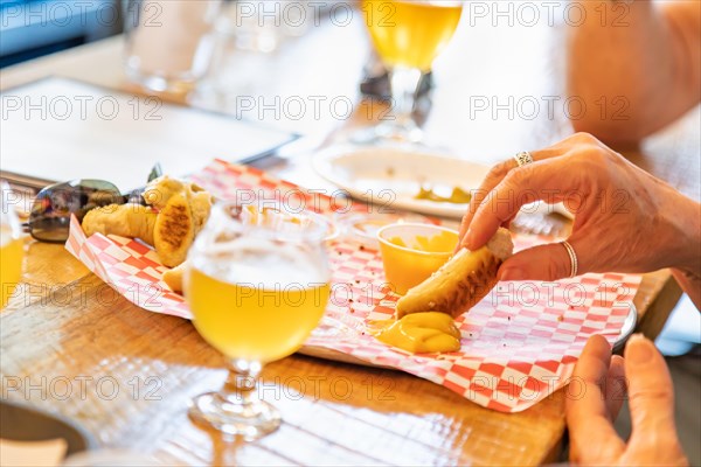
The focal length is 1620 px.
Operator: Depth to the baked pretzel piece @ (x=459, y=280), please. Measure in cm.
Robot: roughly 105.1 cm
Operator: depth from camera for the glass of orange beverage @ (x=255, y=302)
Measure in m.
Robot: roughly 0.891 m
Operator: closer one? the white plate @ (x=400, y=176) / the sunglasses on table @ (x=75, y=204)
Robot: the sunglasses on table
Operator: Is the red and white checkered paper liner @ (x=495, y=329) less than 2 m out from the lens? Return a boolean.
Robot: true
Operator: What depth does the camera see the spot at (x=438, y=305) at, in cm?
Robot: roughly 104.7 cm
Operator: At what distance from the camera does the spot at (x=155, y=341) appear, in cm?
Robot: roughly 98.8 cm
